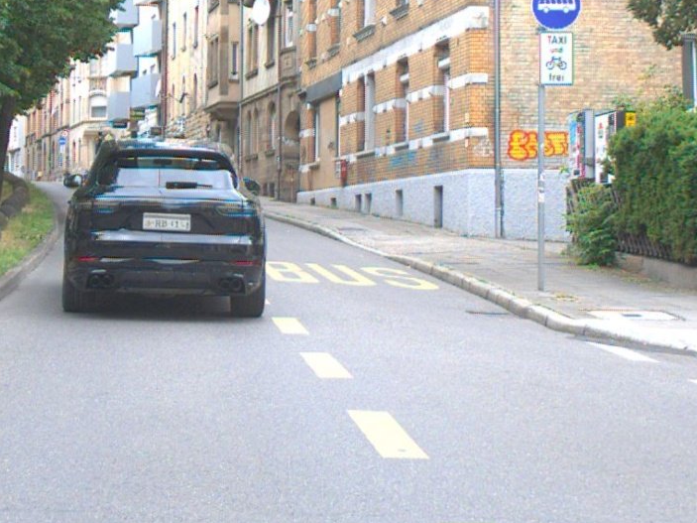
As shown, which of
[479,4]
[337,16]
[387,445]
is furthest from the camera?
[337,16]

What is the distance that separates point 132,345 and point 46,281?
22.1 feet

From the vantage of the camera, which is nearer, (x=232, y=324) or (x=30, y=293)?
(x=232, y=324)

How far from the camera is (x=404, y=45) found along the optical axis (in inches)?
1546

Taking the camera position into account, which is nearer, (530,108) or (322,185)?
(530,108)

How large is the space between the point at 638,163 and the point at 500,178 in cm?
1133

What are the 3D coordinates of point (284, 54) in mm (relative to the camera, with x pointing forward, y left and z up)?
(54847, 2193, 6770)

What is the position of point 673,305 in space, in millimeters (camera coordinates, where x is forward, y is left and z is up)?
(18244, -3579, -443)

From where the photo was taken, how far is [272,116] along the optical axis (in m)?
59.4

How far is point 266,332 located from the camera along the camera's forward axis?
14276 mm

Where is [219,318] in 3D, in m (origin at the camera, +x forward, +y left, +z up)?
(15.43, 1.24, -0.52)

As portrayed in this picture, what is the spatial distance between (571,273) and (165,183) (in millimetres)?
8515

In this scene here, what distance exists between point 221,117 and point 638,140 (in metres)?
47.0

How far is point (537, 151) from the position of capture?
33886mm

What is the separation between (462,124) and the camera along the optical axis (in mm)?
34509

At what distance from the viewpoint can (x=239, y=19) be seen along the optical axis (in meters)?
65.4

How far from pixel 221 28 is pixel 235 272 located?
51764 mm

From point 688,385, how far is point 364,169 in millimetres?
31975

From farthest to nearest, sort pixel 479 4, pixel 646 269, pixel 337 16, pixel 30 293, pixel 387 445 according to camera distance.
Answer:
pixel 337 16 → pixel 479 4 → pixel 646 269 → pixel 30 293 → pixel 387 445

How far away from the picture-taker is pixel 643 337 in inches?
623

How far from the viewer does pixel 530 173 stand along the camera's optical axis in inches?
1330

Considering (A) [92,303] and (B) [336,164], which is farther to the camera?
(B) [336,164]

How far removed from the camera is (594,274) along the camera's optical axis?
22351mm
